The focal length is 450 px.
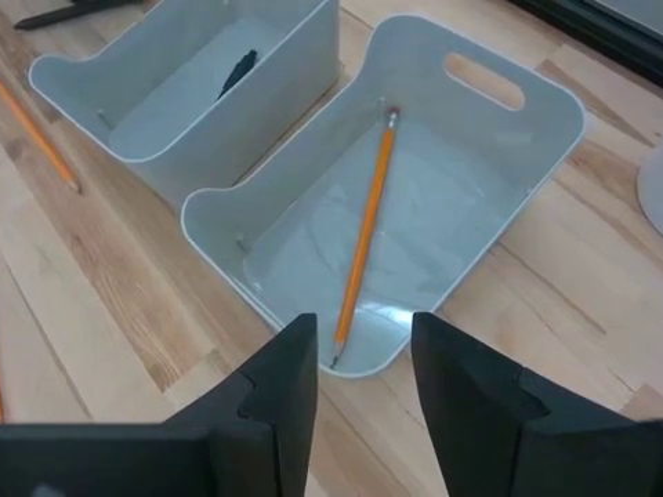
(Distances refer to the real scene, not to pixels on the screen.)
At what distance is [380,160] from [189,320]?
0.172 meters

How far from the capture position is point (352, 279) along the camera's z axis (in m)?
0.290

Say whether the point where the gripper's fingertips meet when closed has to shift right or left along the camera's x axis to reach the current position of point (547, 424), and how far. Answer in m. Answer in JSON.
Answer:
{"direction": "right", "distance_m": 0.019}

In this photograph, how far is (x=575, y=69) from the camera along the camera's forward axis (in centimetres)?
34.5

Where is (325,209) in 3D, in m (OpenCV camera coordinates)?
(-0.005, -0.028, 0.318)

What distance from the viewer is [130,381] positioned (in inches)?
11.31

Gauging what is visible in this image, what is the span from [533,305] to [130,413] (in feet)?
0.856

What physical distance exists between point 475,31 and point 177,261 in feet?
0.989

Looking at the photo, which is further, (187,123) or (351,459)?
(187,123)

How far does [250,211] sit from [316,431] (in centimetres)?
14.1

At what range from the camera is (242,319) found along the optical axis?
29.6 cm

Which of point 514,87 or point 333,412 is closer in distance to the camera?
point 333,412

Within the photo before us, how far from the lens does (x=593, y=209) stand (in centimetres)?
29.8

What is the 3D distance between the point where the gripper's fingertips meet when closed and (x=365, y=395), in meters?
0.174

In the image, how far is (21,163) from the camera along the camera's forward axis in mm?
372

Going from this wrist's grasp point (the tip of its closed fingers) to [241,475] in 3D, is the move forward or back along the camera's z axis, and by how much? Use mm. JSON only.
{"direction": "back", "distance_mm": 64}

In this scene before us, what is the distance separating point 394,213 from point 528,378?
244 mm

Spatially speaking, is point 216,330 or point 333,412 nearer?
point 333,412

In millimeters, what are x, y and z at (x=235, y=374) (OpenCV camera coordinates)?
(-16, 21, 74)

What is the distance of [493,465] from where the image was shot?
0.067 m

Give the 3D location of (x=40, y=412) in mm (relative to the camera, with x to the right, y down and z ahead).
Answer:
(-190, 107, 286)

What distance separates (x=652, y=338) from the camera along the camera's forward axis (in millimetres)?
263

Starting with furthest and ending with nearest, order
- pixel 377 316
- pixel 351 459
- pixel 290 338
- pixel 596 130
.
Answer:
pixel 596 130 > pixel 377 316 > pixel 351 459 > pixel 290 338

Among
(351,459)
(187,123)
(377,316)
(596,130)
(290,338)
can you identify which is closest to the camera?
(290,338)

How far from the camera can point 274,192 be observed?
296 mm

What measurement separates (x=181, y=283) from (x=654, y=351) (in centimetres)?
29.7

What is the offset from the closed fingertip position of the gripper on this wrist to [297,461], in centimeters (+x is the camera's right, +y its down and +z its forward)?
(-1.4, 1.8, -3.2)
